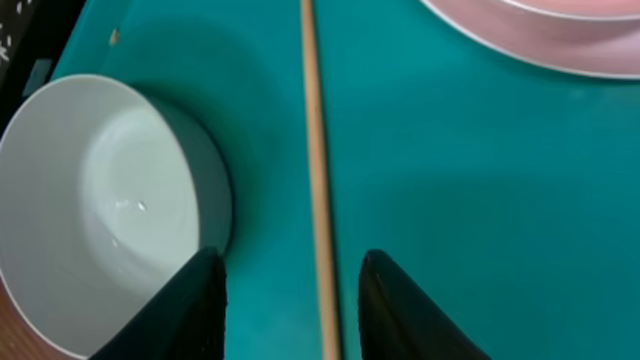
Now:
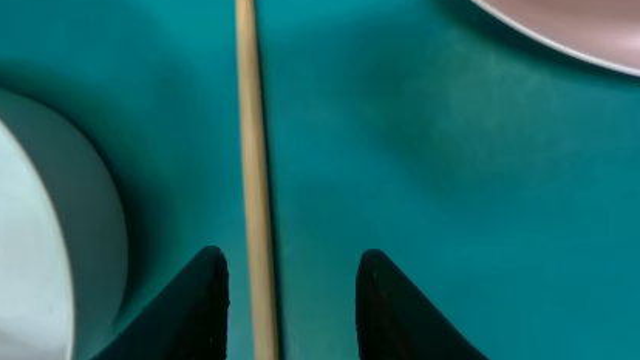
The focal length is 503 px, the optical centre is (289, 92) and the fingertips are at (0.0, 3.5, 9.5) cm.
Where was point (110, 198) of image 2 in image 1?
[221, 172]
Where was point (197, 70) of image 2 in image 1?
[279, 85]
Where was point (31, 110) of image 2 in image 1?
[173, 112]
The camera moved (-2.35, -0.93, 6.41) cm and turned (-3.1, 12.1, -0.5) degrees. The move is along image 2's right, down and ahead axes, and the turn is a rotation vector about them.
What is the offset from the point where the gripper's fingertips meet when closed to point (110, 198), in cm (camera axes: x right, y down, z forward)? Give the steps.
Match in image 1: (221, 172)
Lens distortion: small
Corrected for the turn = (221, 172) rotated by (3.1, -12.1, 0.5) degrees = (108, 147)
Disparity in y = 147 - 198 = -51 px
Pixels from centre = 147 - 92 = 55 px
Depth = (focal length * move down - pixels from centre * move ahead) / disparity = (503 * (-0.93) - 55 * 6.41) / (-51) = (-467.79 - 352.55) / (-51) = -820.34 / (-51) = 16.1 cm
Right of the camera = (x - centre x) * depth / focal length = (110 - 289) * 16.1 / 503 = -5.7 cm
Down from the camera = (y - centre y) * depth / focal length = (198 - 92) * 16.1 / 503 = 3.4 cm
From the fingertips = (right, down, depth) - fingertips = (-5.7, 3.4, 16.1) - (0.0, 3.5, 9.5) = (-5.7, -0.1, 6.6) cm
Would closing now pinch that exact spot? no
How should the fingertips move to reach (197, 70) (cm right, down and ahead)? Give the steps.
Match in image 1: (279, 85)
Lens distortion: small
Corrected for the turn = (279, 85) rotated by (3.1, -12.1, 0.5) degrees = (171, 57)
Disparity in x = 171 - 197 = -26 px
Pixels from centre = 171 - 289 = -118 px
Depth = (focal length * move right - pixels from centre * move ahead) / disparity = (503 * (-2.35) - (-118) * 6.41) / (-26) = (-1182.05 - (-756.38)) / (-26) = -425.67 / (-26) = 16.4 cm
Right of the camera = (x - centre x) * depth / focal length = (197 - 289) * 16.4 / 503 = -3.0 cm
Down from the camera = (y - centre y) * depth / focal length = (70 - 92) * 16.4 / 503 = -0.7 cm
From the fingertips = (right, down, depth) - fingertips = (-3.0, -0.7, 16.4) - (0.0, 3.5, 9.5) = (-3.0, -4.2, 6.9) cm
Would closing now pinch that exact spot? no
